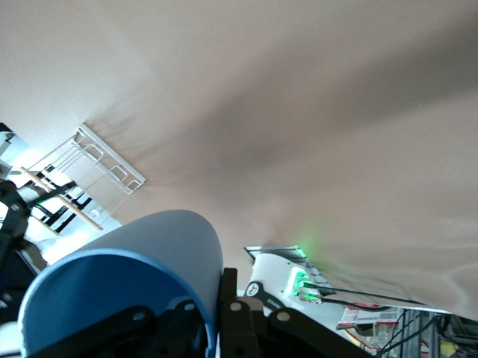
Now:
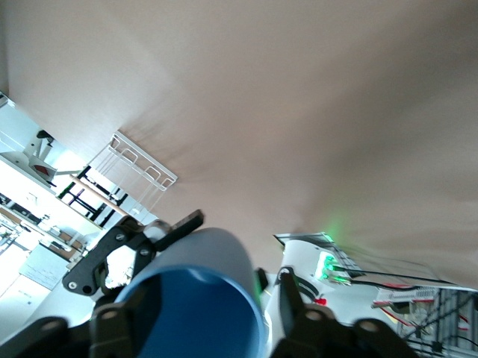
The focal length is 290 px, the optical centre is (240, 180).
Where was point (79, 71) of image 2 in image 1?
[44, 52]
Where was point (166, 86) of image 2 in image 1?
[140, 76]
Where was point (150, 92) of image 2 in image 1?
[122, 81]
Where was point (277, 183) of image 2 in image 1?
[252, 191]
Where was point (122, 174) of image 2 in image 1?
[83, 173]
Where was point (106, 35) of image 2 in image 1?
[77, 12]
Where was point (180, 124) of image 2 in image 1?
[152, 119]
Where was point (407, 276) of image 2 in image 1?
[378, 295]
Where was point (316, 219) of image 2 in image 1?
[290, 232]
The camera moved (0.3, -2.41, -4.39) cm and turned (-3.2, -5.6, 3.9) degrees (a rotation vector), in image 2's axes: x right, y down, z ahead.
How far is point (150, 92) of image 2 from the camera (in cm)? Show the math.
Match in image 1: (122, 81)
Lens distortion: small
Without the rotation = (122, 81) rotated by (3.2, 5.6, -3.9) degrees = (145, 74)
Parallax in y = 74 - 92 = -18 px
Pixels from centre = 74 - 180 = -106 px
Depth = (focal length * move down - pixels from centre * move ahead) / parallax = (290 * (-2.41) - (-106) * (-4.39)) / (-18) = (-698.9 - 465.34) / (-18) = -1164.24 / (-18) = 64.7 cm
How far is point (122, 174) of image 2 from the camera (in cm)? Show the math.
Match in image 1: (83, 173)
Lens distortion: small
Without the rotation = (83, 173) rotated by (3.2, 5.6, -3.9) degrees = (117, 167)
Parallax in y = 167 - 174 = -7 px, too small to triangulate
Estimated depth ≈ 100.0 cm
